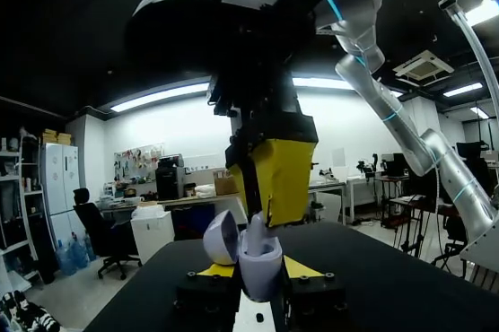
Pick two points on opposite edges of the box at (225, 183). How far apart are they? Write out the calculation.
Physical size ≈ 31.9 cm
Edge pixels: (223, 170), (227, 194)
Size in the image = sqrt((227 - 223)^2 + (194 - 170)^2) = 24 px
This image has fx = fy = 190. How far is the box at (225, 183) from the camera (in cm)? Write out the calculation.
Distance = focal length * physical size / size in the image = 190 * 31.9 / 24 = 252.5 cm
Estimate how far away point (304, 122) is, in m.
0.080
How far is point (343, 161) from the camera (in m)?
2.790
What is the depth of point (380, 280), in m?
0.289
